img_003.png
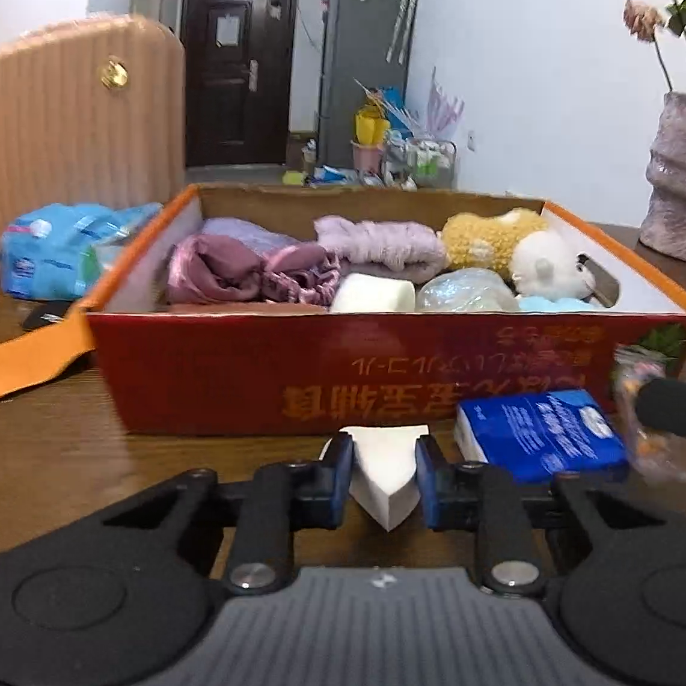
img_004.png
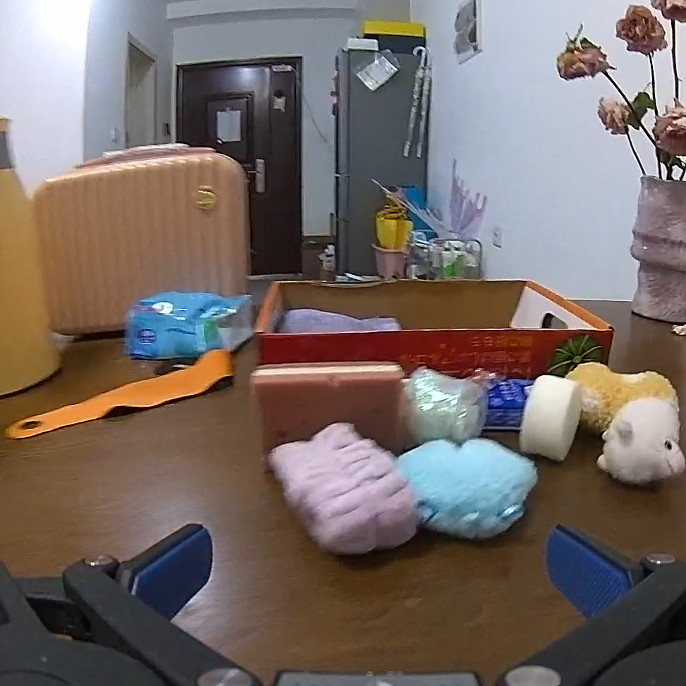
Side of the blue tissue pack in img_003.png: right.
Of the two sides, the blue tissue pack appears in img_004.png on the left.
